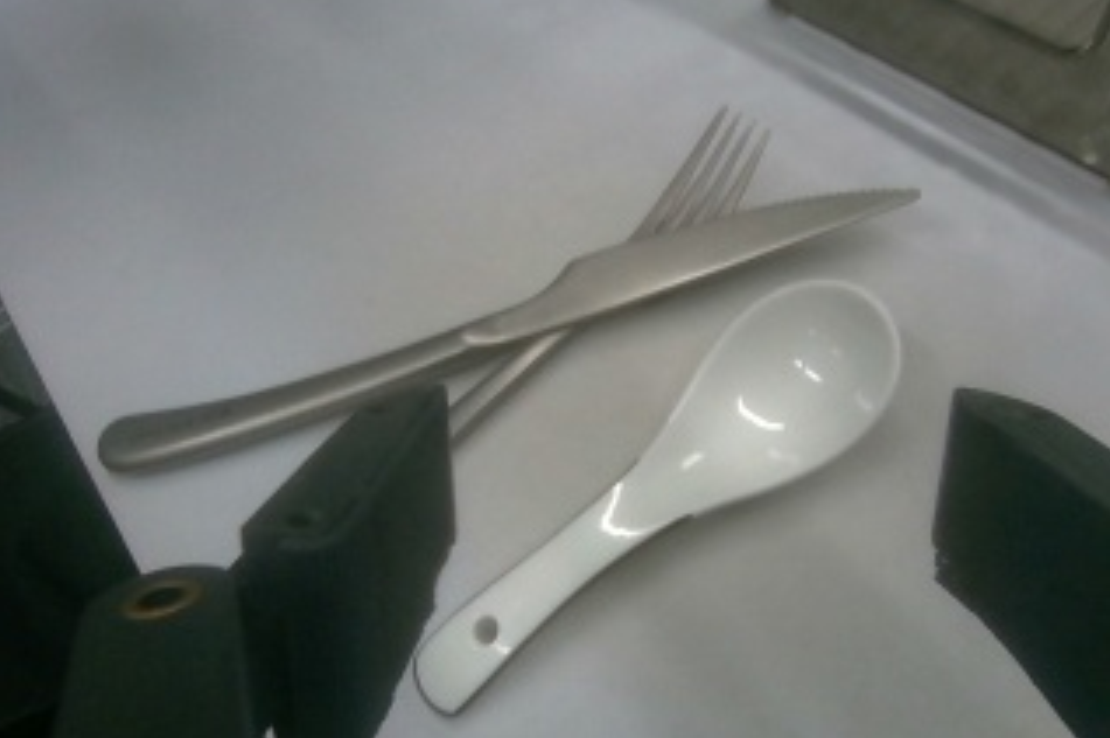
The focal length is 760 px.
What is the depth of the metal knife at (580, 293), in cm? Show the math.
Actual span ≈ 22.2 cm
Endpoints: (101, 461), (878, 189)
Apparent span = √((878 - 101)² + (461 - 189)²) = 823 px
Depth = focal length × actual span / apparent span = 760 × 22.2 / 823 = 20.5 cm
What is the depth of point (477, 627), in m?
0.17
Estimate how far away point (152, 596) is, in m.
0.07
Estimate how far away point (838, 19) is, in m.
0.25
